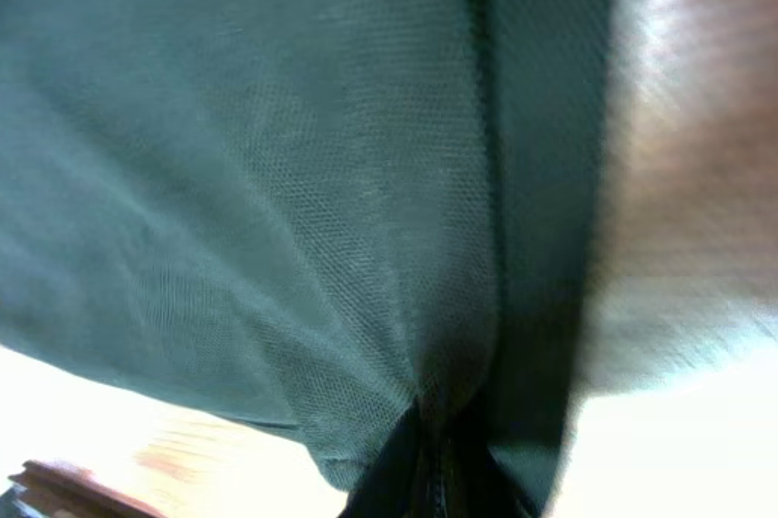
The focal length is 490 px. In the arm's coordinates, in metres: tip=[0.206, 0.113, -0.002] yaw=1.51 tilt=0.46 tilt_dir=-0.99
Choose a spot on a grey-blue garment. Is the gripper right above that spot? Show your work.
Grey-blue garment: pixel (292, 145)
Where the gripper would land: (454, 387)
Offset right in the picture ~ -0.042 m
Offset up in the picture ~ 0.042 m
Picture right, in the arm's axes = (cos(yaw), sin(yaw)) = (cos(1.51), sin(1.51)) = (0.061, 0.998)
Picture up, in the arm's axes = (-sin(yaw), cos(yaw)) = (-0.998, 0.061)
Move = offset right * picture right + offset up * picture up = -0.042 * (0.061, 0.998) + 0.042 * (-0.998, 0.061) = (-0.044, -0.039) m
Goal = tip + move = (0.206, 0.113) + (-0.044, -0.039) = (0.162, 0.074) m
Length of the move = sqrt((-0.044)**2 + (-0.039)**2) = 0.059 m
Lined up (within 0.02 m)? 0.059 >= 0.02, so no
